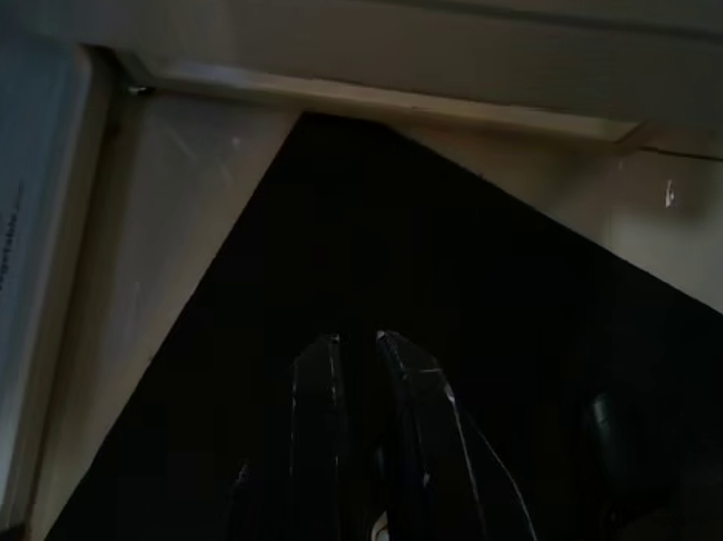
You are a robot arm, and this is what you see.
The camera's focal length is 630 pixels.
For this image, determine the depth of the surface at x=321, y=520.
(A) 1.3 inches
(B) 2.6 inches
(B) 2.6 inches
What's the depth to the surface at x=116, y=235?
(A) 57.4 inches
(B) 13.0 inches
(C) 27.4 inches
(C) 27.4 inches
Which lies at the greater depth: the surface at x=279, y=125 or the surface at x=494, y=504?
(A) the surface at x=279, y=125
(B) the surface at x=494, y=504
(A) the surface at x=279, y=125
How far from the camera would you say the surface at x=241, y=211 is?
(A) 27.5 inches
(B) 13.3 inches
(A) 27.5 inches
